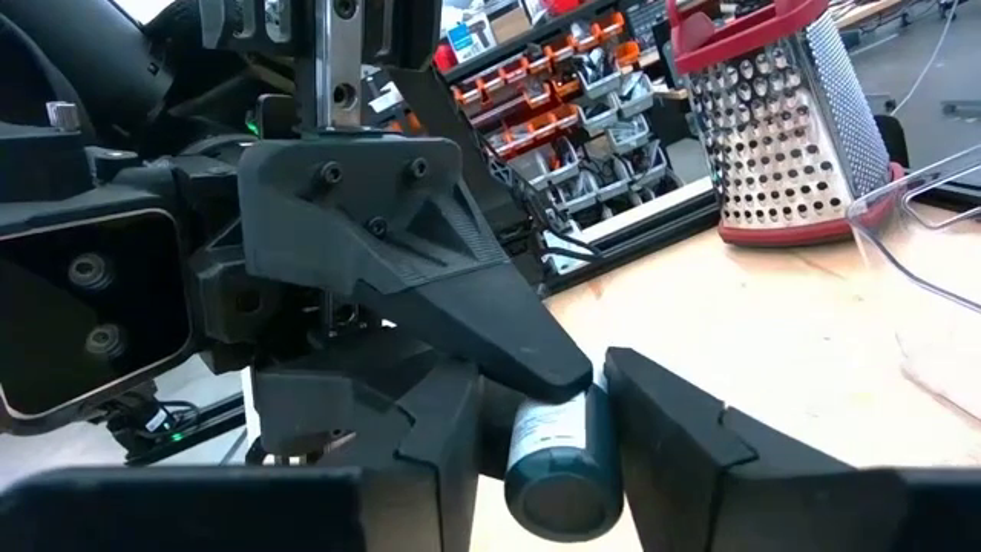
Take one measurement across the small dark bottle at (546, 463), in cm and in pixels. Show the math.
Actual size ≈ 2.0 cm
Endpoints: (507, 471), (617, 451)
Size in pixels = √((617 - 507)² + (471 - 451)²) = 112 px
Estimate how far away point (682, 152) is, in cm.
213.4
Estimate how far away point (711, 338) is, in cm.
41.0
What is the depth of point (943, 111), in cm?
240.3
